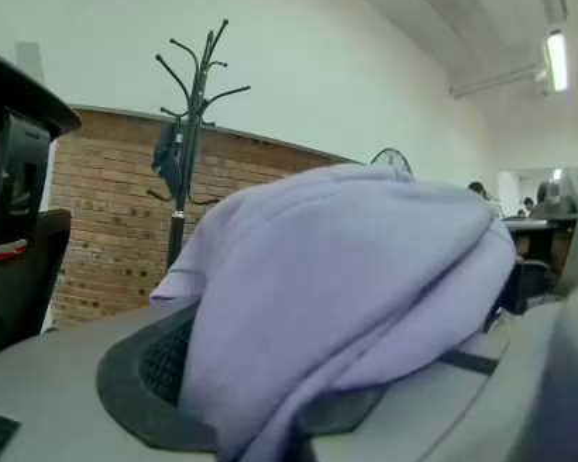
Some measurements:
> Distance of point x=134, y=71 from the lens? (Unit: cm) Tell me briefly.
In camera coordinates, point x=134, y=71 has a depth of 65.5 cm.
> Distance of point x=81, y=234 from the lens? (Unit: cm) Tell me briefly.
In camera coordinates, point x=81, y=234 has a depth of 79.1 cm.
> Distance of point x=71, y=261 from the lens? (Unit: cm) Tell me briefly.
In camera coordinates, point x=71, y=261 has a depth of 78.2 cm.
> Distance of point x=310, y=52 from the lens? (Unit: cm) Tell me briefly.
In camera coordinates, point x=310, y=52 has a depth of 111.8 cm.
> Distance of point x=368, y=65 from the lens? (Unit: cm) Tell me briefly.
In camera coordinates, point x=368, y=65 has a depth of 138.1 cm.
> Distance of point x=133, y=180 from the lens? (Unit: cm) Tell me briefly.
In camera coordinates, point x=133, y=180 has a depth of 89.0 cm.
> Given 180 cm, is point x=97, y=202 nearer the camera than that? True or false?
True
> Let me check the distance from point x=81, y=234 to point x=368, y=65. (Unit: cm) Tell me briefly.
The estimated distance from point x=368, y=65 to point x=81, y=234 is 228.5 cm.
